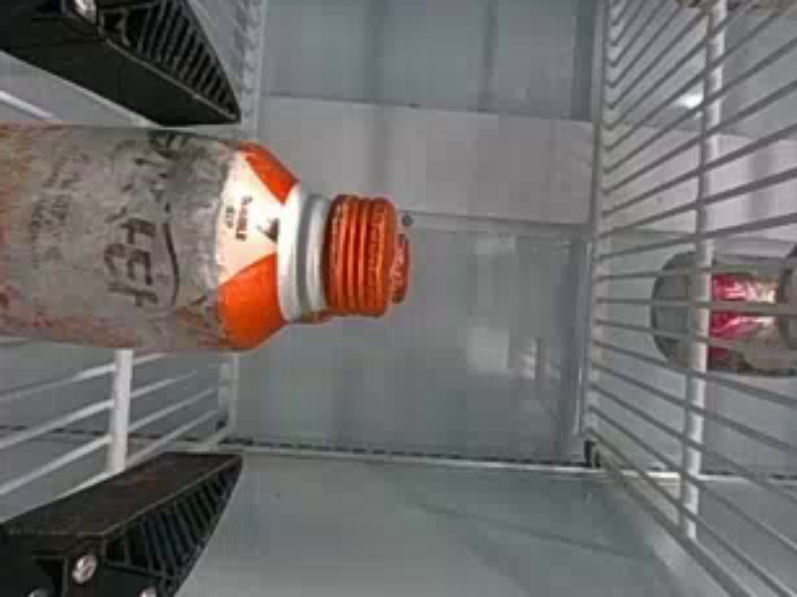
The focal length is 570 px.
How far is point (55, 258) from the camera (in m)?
0.147
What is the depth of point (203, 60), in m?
0.156
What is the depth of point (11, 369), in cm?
42.3
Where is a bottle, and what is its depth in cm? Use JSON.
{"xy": [131, 234], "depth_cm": 14.7}
